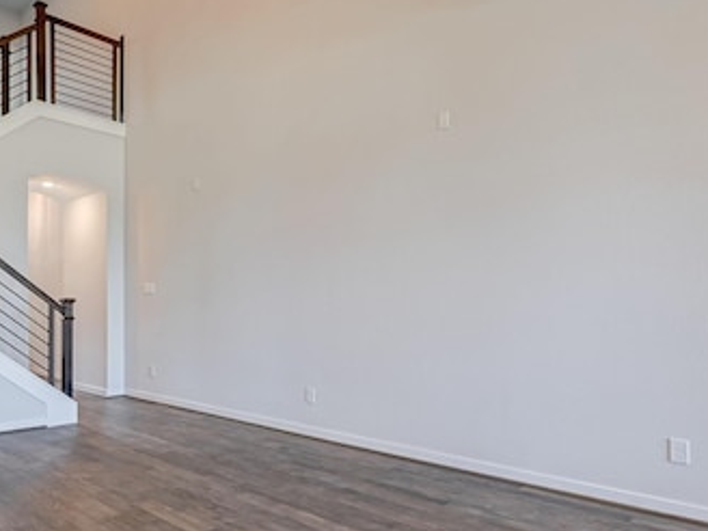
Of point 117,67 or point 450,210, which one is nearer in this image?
point 450,210

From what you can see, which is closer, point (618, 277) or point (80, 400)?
point (618, 277)

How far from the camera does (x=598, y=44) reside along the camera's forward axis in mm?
3609

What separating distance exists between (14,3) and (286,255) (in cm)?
741

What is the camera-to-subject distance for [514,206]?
380 centimetres

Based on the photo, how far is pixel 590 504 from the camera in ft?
11.1

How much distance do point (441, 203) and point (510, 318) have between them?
885mm

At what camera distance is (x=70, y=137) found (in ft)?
18.9

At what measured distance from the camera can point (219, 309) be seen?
208 inches

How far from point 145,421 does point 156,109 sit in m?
3.39

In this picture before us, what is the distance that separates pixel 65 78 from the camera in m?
6.88

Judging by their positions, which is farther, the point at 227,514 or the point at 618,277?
the point at 618,277

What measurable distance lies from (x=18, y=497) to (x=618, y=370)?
3384 millimetres

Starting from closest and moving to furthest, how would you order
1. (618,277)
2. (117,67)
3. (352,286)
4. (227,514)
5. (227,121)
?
(227,514), (618,277), (352,286), (227,121), (117,67)

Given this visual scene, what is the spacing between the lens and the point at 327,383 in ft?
14.9

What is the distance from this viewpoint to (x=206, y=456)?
3.83 m

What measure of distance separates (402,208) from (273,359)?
1717 millimetres

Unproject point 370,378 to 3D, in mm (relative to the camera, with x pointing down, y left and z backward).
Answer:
(859, -76, -4313)

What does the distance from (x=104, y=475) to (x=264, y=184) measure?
2.83 metres

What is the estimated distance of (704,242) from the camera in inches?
130

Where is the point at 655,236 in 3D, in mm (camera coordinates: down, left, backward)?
(-129, -1509, -3406)

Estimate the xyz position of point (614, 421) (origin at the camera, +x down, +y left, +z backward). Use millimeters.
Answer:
(881, -1369, -3440)

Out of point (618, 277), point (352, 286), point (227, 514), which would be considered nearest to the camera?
point (227, 514)
